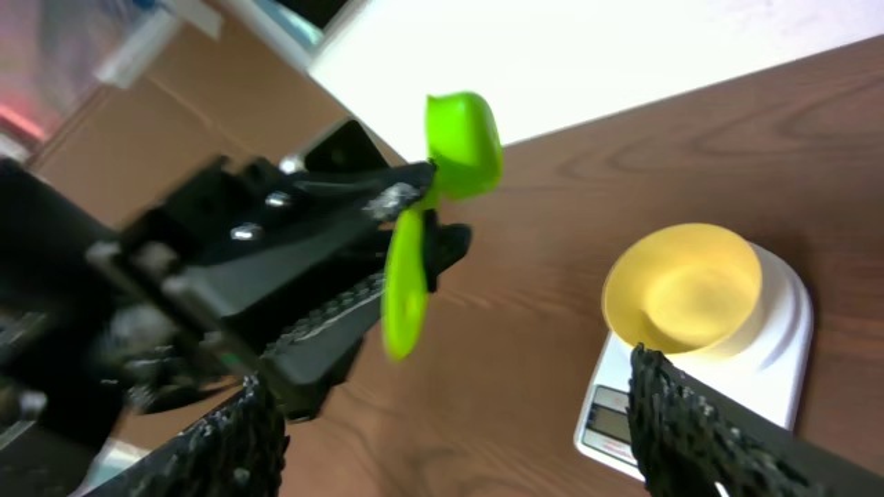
1. fingertips—the bowl at pixel (x=684, y=291) distance?
It's 0.36 m.
2. fingertips—the scale at pixel (x=781, y=338) distance?
It's 0.34 m.
